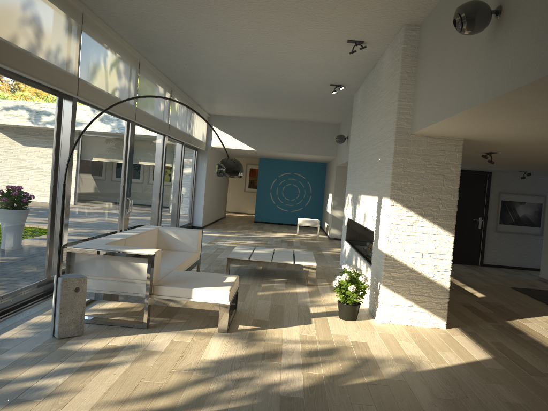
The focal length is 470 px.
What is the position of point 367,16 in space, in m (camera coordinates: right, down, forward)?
(0.92, -1.80, 4.66)

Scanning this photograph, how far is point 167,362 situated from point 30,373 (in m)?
0.88

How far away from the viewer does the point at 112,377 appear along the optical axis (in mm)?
3076

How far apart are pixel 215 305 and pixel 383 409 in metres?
1.73

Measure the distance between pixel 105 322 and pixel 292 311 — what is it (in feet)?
6.28

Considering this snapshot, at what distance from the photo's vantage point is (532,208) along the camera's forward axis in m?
9.70

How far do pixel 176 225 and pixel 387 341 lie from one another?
714 centimetres

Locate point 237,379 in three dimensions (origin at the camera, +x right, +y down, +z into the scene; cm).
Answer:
(-25, 122, 320)

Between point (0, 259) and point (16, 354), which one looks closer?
point (16, 354)

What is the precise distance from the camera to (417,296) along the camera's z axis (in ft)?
15.9

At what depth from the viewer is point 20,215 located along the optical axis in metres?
4.40

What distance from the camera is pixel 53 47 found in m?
4.45

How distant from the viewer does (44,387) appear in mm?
2859

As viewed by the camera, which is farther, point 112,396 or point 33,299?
point 33,299

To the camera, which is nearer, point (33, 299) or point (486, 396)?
point (486, 396)

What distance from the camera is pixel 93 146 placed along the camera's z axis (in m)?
5.67

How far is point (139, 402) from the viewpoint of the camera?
2773 millimetres

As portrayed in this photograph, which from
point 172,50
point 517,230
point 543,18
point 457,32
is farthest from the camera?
point 517,230

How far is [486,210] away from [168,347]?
8.01 metres

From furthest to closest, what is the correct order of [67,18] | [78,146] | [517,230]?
[517,230], [78,146], [67,18]

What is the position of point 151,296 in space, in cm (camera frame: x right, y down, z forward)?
(-108, 85, 415)

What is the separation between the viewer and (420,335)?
15.0 ft

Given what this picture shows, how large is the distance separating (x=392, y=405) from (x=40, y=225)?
3.72 meters
